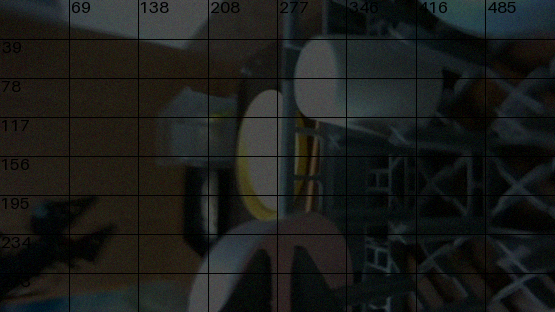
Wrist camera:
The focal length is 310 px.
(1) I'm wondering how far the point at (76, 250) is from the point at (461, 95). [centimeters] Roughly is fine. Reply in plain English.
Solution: roughly 64 cm
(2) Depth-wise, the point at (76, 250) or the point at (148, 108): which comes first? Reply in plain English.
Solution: The point at (76, 250) is nearer.
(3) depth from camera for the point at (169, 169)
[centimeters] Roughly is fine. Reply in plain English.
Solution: Approximately 110 cm.
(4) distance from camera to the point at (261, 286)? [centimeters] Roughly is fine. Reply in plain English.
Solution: The point at (261, 286) sits about 7 cm away.
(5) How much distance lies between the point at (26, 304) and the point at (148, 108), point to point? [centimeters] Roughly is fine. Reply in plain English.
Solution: About 70 cm, straight-line.
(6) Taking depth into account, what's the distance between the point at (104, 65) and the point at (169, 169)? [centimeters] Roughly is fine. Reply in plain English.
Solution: My estimate is 40 cm.
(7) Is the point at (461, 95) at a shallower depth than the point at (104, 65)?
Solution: Yes
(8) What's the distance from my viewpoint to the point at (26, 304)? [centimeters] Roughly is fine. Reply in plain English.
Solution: Approximately 92 cm.
